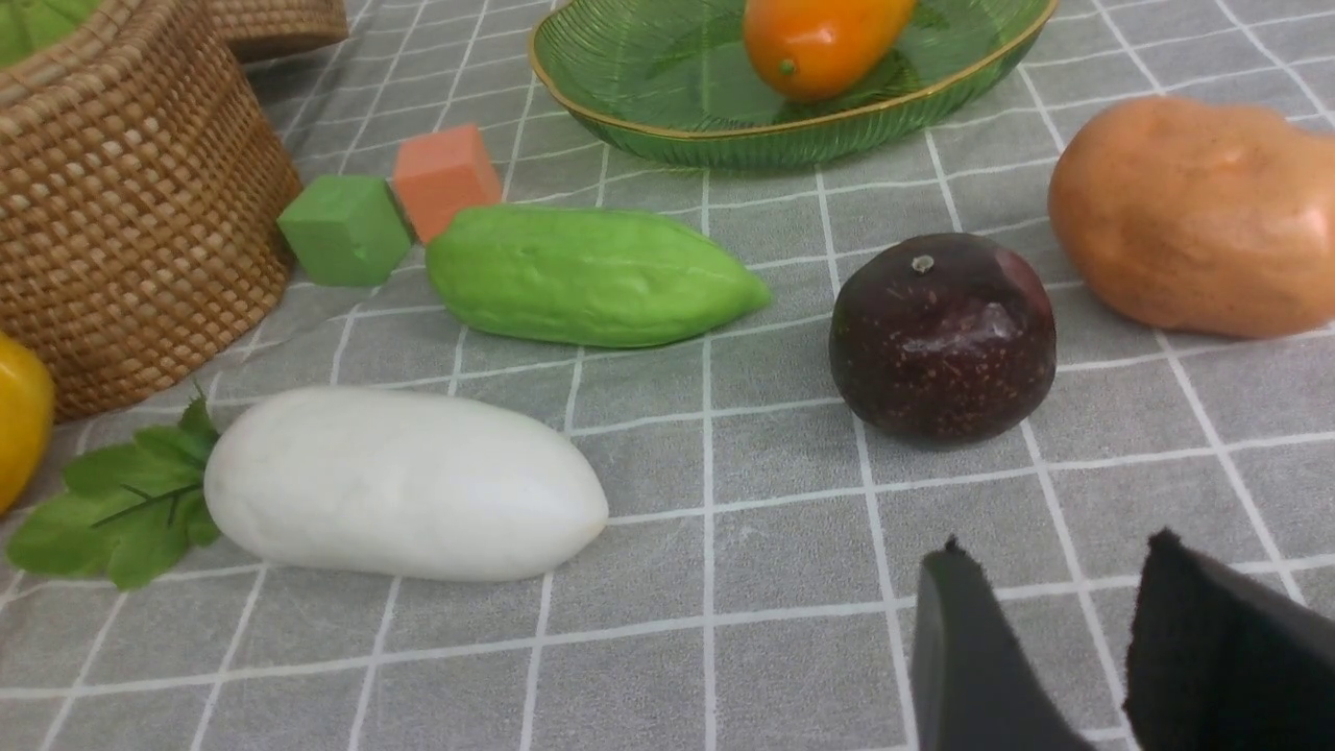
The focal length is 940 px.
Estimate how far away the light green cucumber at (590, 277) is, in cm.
34.4
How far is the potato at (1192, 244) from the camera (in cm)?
27.6
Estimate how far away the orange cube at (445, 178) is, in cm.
41.7
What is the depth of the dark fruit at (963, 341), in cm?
25.7
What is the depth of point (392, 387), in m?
0.358
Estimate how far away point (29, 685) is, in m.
0.291
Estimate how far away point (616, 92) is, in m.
0.483
